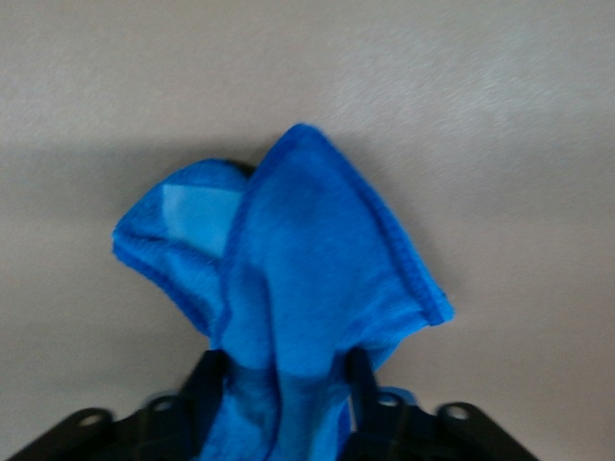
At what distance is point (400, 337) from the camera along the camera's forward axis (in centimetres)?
14.6

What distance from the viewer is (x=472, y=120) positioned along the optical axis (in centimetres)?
13.5

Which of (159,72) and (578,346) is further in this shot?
(578,346)

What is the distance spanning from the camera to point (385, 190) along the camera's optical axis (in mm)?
142

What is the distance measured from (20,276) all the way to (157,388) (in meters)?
0.075

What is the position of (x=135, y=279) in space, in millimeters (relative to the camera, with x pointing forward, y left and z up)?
(154, 72, -20)

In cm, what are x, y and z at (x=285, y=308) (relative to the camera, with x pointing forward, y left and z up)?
(13.1, 0.8, -2.7)

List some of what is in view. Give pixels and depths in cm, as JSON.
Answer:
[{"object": "cloth", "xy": [307, 279], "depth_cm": 13.0}]

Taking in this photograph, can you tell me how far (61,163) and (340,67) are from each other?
11.2 cm

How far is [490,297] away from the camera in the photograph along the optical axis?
0.152 meters

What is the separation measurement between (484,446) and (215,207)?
0.107 m

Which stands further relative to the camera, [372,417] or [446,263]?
[446,263]

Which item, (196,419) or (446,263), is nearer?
(196,419)

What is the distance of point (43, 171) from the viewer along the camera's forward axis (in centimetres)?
14.4

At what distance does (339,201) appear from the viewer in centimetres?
12.9

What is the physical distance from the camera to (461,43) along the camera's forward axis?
129mm

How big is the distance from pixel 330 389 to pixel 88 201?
119mm

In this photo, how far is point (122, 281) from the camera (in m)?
0.154
